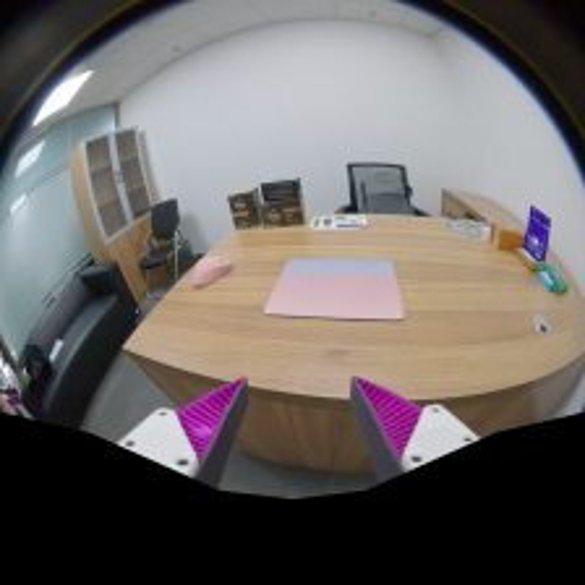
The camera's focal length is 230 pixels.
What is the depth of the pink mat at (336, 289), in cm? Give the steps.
True size ≈ 25.8 cm
Edge pixels: (275, 289), (398, 289)
Size in pixels = 398 - 275 = 123 px
Distance from the camera = focal length × true size / size in pixels = 230 × 25.8 / 123 = 48.2 cm
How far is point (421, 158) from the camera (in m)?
1.449
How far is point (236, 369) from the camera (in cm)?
33.3
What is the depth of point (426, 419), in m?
0.081
